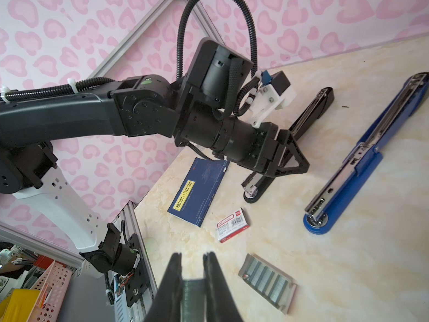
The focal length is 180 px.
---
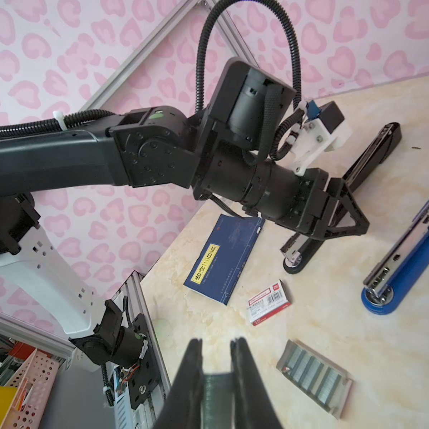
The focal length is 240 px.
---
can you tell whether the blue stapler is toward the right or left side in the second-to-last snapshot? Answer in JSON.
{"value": "right"}
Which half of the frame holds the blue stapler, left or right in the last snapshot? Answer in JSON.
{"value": "right"}
